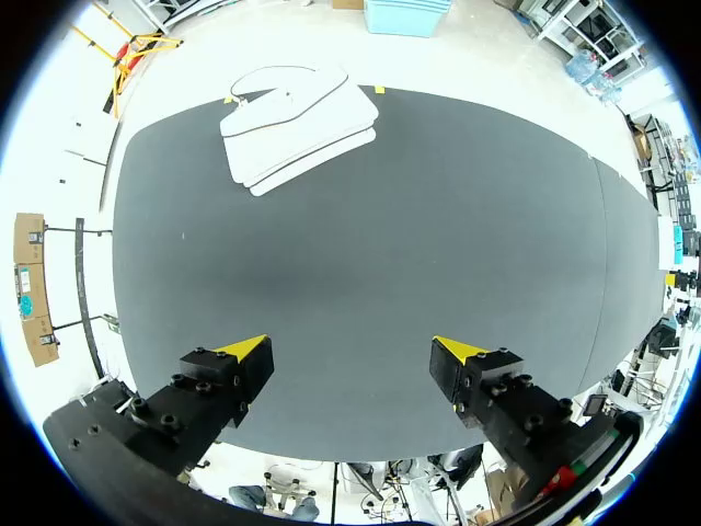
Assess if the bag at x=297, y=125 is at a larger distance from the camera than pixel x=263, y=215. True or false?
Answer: False.
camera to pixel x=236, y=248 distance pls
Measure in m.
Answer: 0.321
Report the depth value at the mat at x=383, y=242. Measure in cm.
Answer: 31.9
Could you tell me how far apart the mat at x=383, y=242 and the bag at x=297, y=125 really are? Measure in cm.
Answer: 19.5
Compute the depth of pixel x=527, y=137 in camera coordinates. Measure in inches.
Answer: 12.2
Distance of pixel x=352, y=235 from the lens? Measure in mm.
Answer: 319
